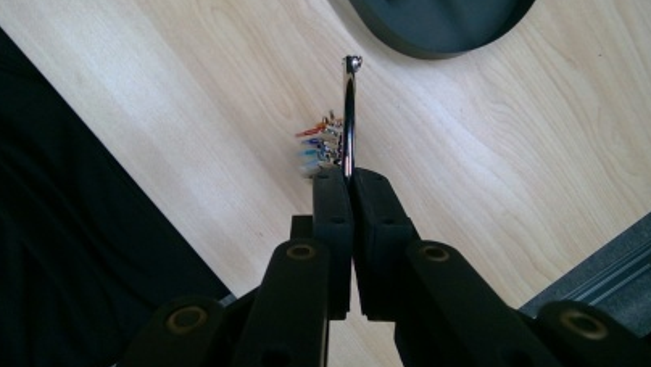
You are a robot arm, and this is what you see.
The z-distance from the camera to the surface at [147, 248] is 34.2 cm.
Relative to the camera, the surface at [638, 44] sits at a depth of 31.7 cm.
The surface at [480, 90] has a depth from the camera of 30.8 cm.
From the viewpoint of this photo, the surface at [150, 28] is 27.2 cm away.
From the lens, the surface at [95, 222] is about 33.4 cm away.
